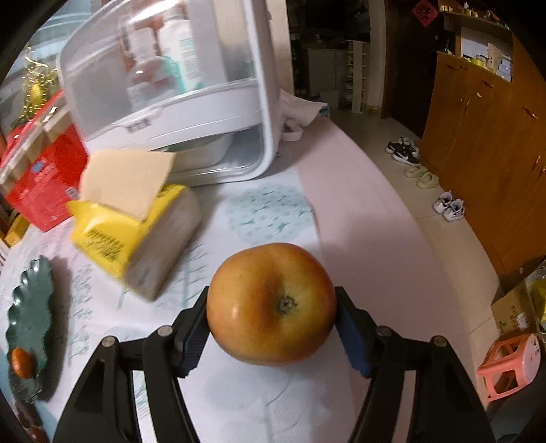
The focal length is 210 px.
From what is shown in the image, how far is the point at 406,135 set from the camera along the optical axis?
6.009ft

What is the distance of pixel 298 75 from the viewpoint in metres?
2.15

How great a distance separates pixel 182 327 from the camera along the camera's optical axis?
77mm

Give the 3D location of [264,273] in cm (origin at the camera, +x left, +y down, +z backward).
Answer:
(0.4, 1.7, -9.1)

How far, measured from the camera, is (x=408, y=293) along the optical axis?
13.6 centimetres

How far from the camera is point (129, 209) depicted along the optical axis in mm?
144

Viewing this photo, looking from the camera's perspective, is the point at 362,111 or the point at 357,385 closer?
the point at 357,385

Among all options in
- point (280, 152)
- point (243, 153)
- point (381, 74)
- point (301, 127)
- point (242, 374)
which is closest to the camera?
point (242, 374)

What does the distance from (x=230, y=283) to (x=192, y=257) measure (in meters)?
0.11

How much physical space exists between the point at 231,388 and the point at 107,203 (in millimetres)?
182

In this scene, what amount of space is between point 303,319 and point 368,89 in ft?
10.01

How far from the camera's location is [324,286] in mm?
95

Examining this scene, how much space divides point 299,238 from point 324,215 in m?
0.04

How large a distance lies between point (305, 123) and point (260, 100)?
162mm

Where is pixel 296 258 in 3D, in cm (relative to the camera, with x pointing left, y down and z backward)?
(-1.1, 1.1, -9.9)

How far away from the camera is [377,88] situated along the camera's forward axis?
2.02 m

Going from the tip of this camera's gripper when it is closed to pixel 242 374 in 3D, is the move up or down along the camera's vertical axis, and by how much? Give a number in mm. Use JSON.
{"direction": "down", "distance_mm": 57}

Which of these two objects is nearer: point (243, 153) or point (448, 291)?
point (448, 291)

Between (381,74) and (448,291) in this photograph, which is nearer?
(448,291)

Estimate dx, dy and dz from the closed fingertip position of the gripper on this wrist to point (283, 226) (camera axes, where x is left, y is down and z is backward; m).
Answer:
(-0.008, -0.043, -0.061)

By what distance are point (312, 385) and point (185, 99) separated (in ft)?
0.80

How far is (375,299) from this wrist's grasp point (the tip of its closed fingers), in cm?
7.7

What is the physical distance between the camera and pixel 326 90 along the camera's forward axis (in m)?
2.15

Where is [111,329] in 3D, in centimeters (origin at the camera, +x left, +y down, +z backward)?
(15.1, 8.9, -13.6)

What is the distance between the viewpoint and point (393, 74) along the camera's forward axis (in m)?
1.68

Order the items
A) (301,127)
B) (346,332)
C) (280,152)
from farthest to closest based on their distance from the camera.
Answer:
(301,127) > (280,152) > (346,332)

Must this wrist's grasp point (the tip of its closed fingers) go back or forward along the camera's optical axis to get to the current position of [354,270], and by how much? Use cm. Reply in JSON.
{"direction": "forward", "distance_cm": 2.6}
